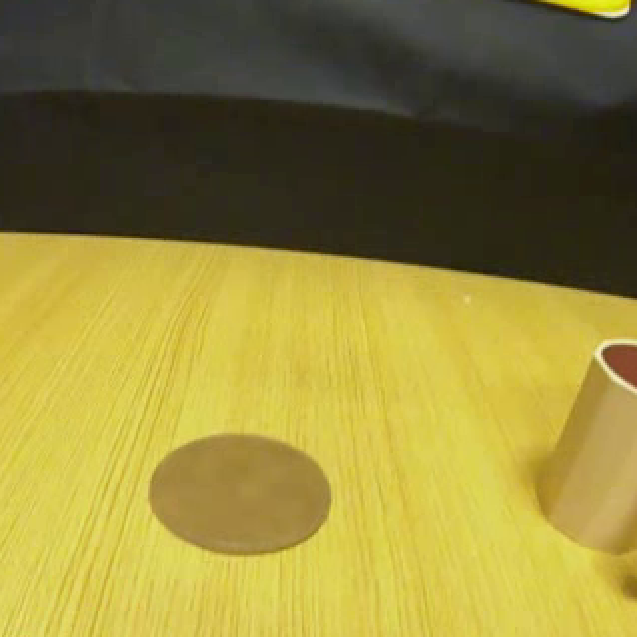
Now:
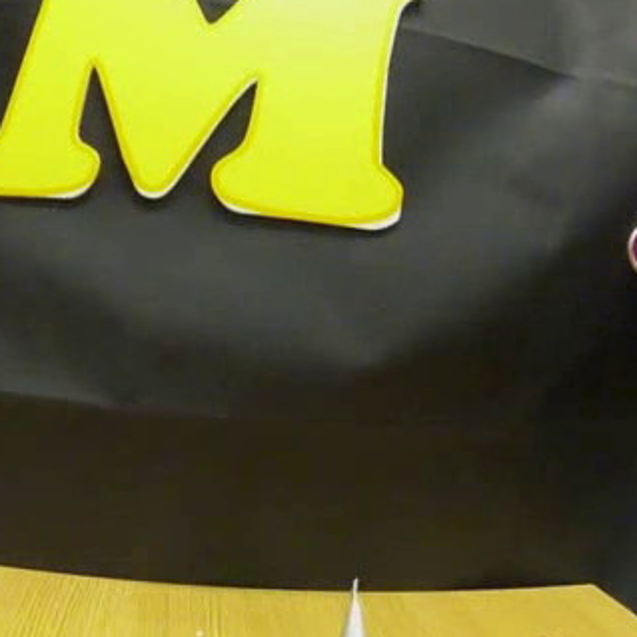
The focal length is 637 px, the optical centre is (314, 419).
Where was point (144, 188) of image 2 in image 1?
out of view
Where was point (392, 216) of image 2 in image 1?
[624, 10]
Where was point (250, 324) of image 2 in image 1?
[520, 74]
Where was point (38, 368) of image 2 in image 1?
[353, 95]
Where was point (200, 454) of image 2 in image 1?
[477, 167]
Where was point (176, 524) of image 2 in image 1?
[452, 221]
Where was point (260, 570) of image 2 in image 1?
[510, 265]
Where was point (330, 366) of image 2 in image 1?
[577, 111]
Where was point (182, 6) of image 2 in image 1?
out of view
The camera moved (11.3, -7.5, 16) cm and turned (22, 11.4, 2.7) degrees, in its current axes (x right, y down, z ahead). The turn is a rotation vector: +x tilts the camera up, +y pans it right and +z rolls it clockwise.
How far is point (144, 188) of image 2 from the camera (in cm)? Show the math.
Match in image 1: out of view, so can't triangulate
Depth by eye ≈ 41.7 cm
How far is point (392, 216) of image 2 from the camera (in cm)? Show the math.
Match in image 1: (624, 10)
Lens distortion: too large to triangulate
Depth by eye ≈ 45.2 cm
